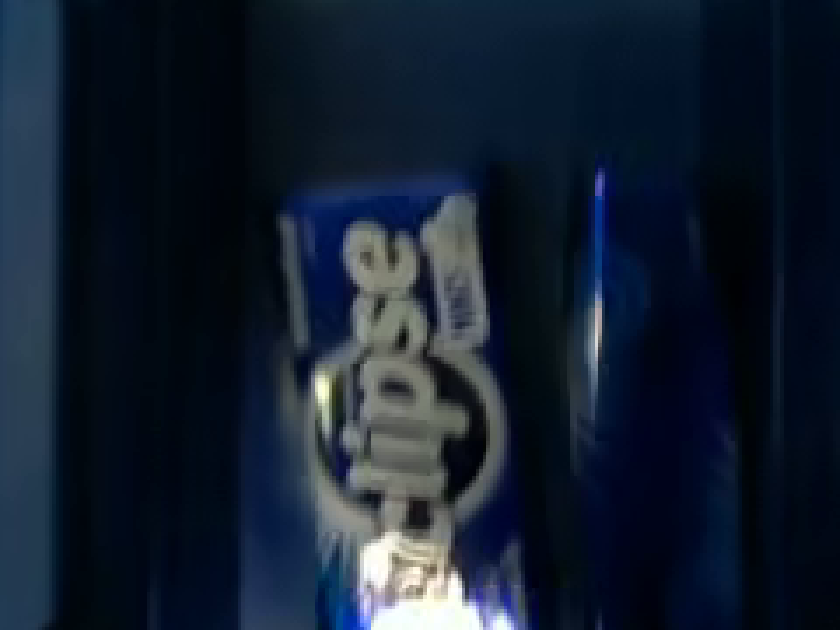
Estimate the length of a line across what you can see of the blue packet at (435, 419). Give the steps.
True size ≈ 3.0 cm
Edge pixels: (309, 434), (504, 412)
Size in the image = √((504 − 309)² + (434 − 412)²) = 196 px
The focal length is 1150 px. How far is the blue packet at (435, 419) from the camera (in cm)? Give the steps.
Depth = focal length × true size ÷ size in the image = 1150 × 3.0 ÷ 196 = 17.6 cm
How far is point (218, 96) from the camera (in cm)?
18.0
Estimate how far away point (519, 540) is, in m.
0.17
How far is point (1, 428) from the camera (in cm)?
11.9
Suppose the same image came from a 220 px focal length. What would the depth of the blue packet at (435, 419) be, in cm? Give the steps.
Depth = focal length × true size ÷ size in the image = 220 × 3.0 ÷ 196 = 3.4 cm
